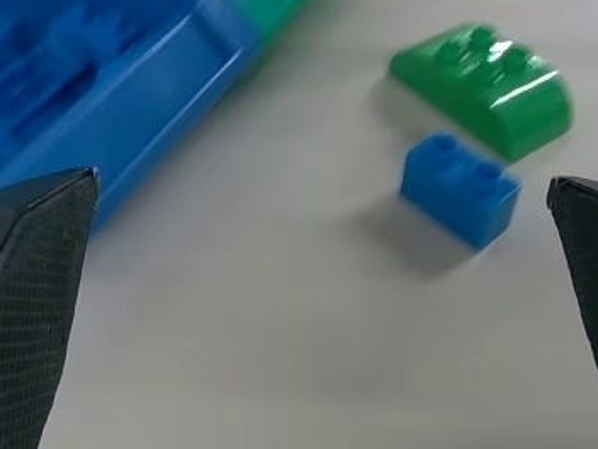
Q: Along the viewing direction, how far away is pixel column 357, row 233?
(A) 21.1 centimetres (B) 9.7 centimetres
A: A
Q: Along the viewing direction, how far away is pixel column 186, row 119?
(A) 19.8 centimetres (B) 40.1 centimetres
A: A
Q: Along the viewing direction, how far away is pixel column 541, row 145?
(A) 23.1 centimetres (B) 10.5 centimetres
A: A
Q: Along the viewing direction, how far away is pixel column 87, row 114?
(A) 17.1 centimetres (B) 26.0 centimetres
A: A
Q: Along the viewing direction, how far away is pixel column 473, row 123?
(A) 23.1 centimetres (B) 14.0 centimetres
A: A
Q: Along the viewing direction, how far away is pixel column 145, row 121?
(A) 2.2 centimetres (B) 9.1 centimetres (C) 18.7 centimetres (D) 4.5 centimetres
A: C
